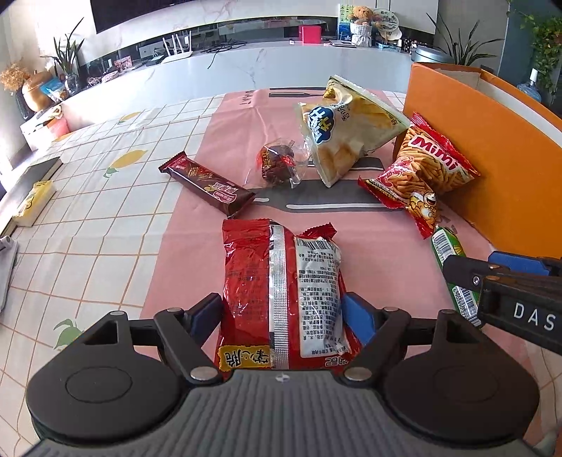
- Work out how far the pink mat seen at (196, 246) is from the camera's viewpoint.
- 20.4 centimetres
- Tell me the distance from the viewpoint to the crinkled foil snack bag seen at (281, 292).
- 13.4 centimetres
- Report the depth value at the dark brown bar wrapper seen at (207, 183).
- 23.2 centimetres
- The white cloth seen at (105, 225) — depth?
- 22.6 centimetres
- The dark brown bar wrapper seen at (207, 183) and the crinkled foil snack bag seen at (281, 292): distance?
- 14.2 centimetres
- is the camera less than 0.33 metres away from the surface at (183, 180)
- yes
